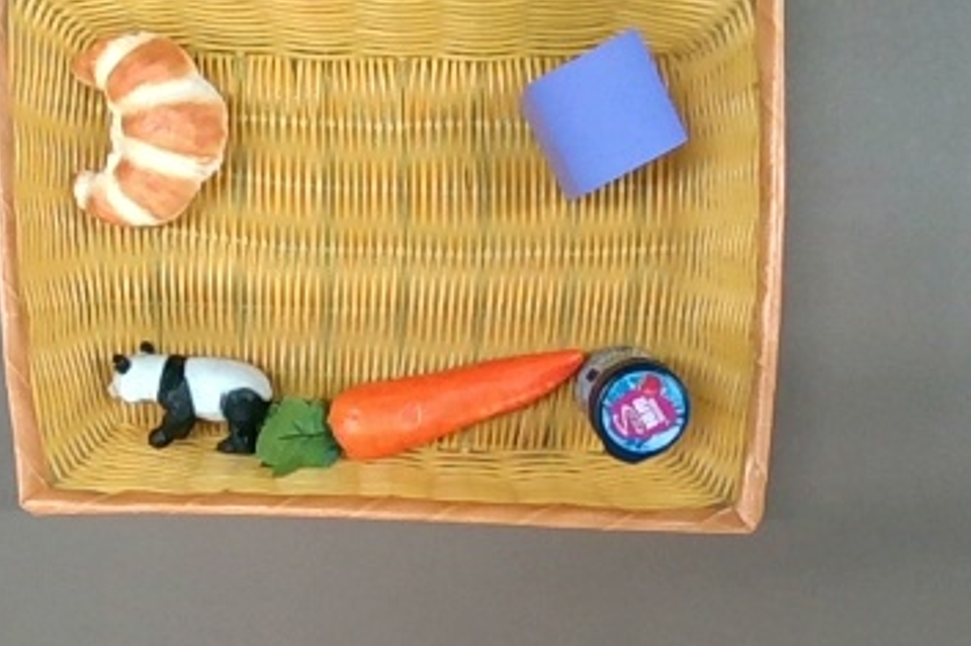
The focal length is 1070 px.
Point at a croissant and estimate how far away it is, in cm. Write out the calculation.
Position in the image: (169, 116)
Endpoints: (151, 37), (151, 224)
Size in the image = 224 − 37 = 187 px
Real size ≈ 9.5 cm
Distance = focal length × real size / size in the image = 1070 × 9.5 / 187 = 54.4 cm
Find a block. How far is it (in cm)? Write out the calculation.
Position in the image: (603, 116)
Endpoints: (542, 144), (665, 83)
Size in the image = √((665 − 542)² + (144 − 83)²) = 137 px
Real size ≈ 6.6 cm
Distance = focal length × real size / size in the image = 1070 × 6.6 / 137 = 51.5 cm
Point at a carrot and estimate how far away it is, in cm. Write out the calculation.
Position in the image: (383, 419)
Endpoints: (330, 431), (576, 369)
Size in the image = √((576 − 330)² + (431 − 369)²) = 254 px
Real size ≈ 13.9 cm
Distance = focal length × real size / size in the image = 1070 × 13.9 / 254 = 58.6 cm
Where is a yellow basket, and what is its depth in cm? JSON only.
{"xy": [383, 229], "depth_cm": 59.8}
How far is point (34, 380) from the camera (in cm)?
57.4
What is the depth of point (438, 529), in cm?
63.1
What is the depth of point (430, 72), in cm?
58.3
